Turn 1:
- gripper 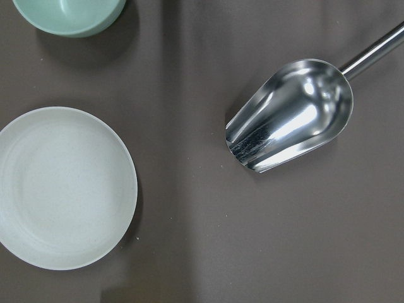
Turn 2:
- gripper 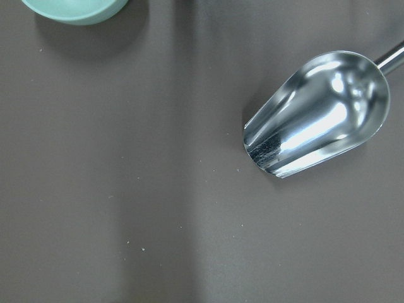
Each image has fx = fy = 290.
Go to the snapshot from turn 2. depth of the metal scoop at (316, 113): 30.3 centimetres.
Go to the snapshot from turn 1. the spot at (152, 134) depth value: 36.7 centimetres.
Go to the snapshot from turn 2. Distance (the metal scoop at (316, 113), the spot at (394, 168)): 11.2 centimetres.
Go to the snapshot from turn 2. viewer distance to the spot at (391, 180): 32.2 centimetres.
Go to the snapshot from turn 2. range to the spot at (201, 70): 32.7 centimetres.
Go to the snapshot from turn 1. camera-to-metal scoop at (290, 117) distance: 33.9 centimetres.
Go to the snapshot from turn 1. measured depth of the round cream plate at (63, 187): 37.3 centimetres.
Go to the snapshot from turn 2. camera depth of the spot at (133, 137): 33.1 centimetres.
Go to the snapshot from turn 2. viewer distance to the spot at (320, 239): 32.7 centimetres.
